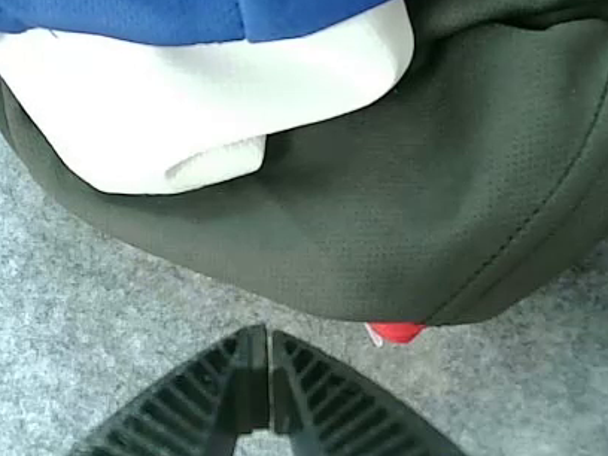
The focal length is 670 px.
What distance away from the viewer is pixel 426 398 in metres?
0.188

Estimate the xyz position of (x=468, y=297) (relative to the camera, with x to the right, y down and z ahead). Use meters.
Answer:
(0.037, 0.015, 0.150)

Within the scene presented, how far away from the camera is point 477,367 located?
18.3 cm

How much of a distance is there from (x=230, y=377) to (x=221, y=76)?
0.062 meters

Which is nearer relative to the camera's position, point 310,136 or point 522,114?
point 522,114

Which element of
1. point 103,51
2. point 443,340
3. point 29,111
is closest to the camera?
point 103,51

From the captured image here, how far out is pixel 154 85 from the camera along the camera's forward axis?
0.141m

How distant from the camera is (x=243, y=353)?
127 millimetres

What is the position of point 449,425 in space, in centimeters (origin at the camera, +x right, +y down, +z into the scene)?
(4.0, 5.5, 18.7)

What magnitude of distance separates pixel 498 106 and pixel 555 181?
20 millimetres

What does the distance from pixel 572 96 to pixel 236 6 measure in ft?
0.246

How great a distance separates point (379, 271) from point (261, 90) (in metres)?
0.047

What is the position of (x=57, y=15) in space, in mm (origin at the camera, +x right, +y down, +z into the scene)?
(-47, -40, 128)

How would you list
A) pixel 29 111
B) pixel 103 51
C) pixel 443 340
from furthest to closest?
pixel 443 340 > pixel 29 111 > pixel 103 51

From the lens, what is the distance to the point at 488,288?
0.149 metres

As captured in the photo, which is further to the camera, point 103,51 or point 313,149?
point 313,149

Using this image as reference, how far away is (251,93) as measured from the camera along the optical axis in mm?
143

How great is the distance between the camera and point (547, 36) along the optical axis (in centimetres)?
14.6

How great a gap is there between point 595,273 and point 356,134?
0.072m

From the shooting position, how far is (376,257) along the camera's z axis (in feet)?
0.484

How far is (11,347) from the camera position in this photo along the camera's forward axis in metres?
0.234

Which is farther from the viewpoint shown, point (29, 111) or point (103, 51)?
point (29, 111)

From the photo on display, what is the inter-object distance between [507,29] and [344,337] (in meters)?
0.095
